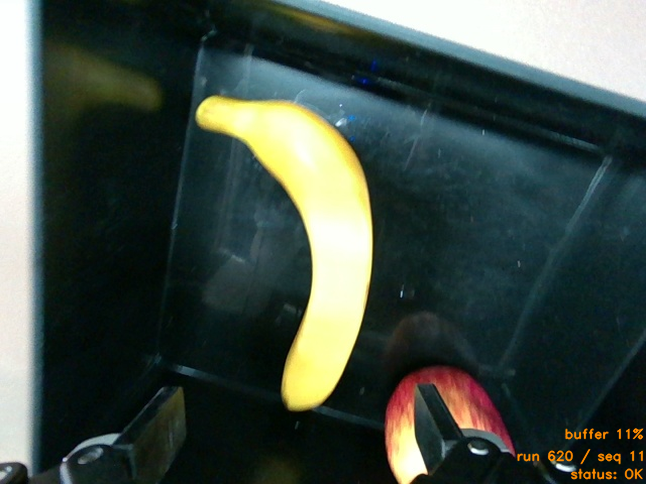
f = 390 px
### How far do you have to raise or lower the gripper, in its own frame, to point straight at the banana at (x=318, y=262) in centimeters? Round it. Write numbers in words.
Up five centimetres.

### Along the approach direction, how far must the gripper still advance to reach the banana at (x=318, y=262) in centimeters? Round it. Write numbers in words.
Four centimetres.

